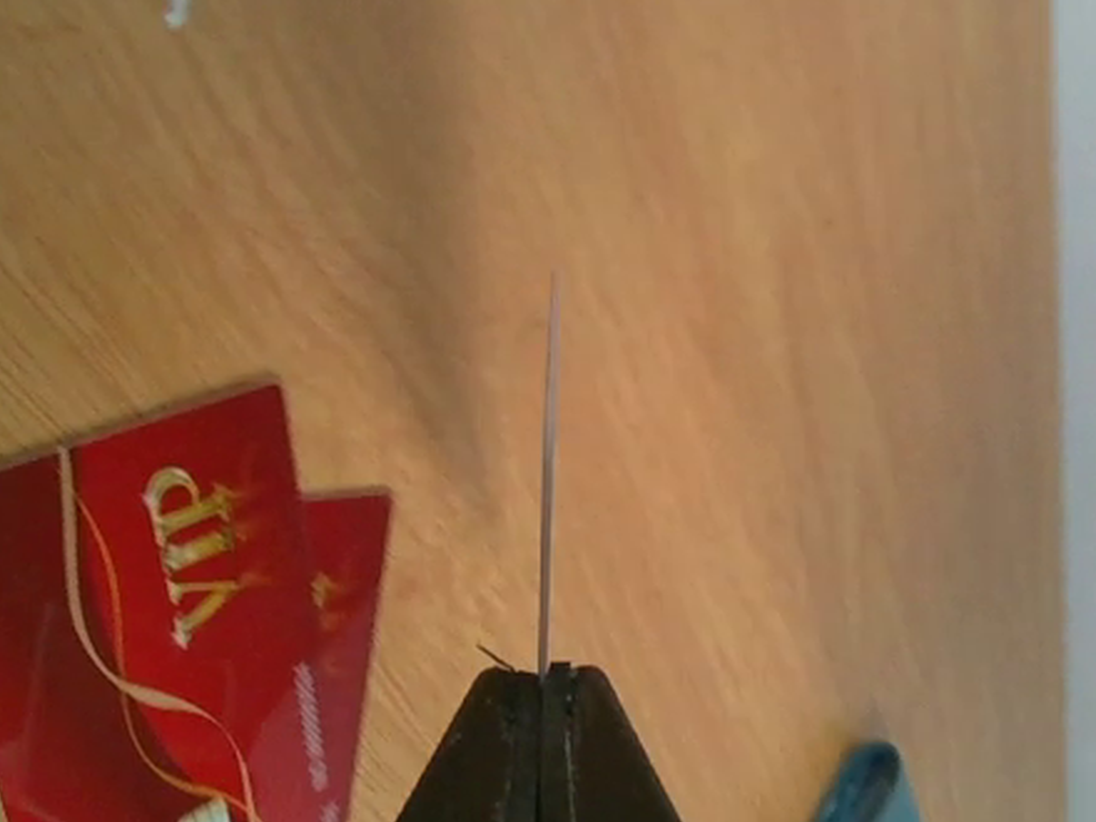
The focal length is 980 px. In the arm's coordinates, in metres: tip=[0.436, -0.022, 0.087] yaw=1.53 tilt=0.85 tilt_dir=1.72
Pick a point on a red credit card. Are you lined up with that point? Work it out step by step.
Red credit card: at (150, 618)
Spot straight below the gripper: (157, 496)
Gap right in the image ≈ -0.003 m
Gap up in the image ≈ -0.019 m
Image right, in the arm's axes = (cos(yaw), sin(yaw)) = (cos(1.53), sin(1.53)) = (0.041, 0.999)
Image up, in the arm's axes = (-sin(yaw), cos(yaw)) = (-0.999, 0.041)
Move = gap right · image right + gap up · image up = -0.003 · (0.041, 0.999) + (-0.019) · (-0.999, 0.041) = (0.019, -0.004) m
New position = tip + move = (0.436, -0.022) + (0.019, -0.004) = (0.455, -0.026) m
Distance to move = √(0.019² + (-0.004)²) = 0.019 m
Lined up (within 0.02 m)? 0.019 < 0.02, so yes
